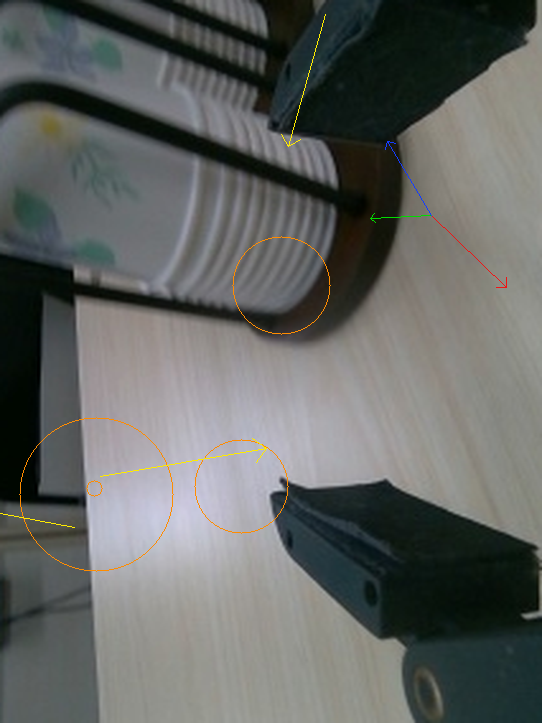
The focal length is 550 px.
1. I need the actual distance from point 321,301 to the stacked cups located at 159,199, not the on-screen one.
Close to 2.7 in.
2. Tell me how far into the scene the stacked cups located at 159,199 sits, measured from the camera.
That's 6.7 in.
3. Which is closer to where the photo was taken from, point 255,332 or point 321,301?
Going with point 321,301.
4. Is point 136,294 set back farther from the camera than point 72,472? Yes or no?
No
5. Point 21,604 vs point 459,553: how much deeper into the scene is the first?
The gap is 49.5 in.
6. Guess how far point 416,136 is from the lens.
Around 7.4 in.
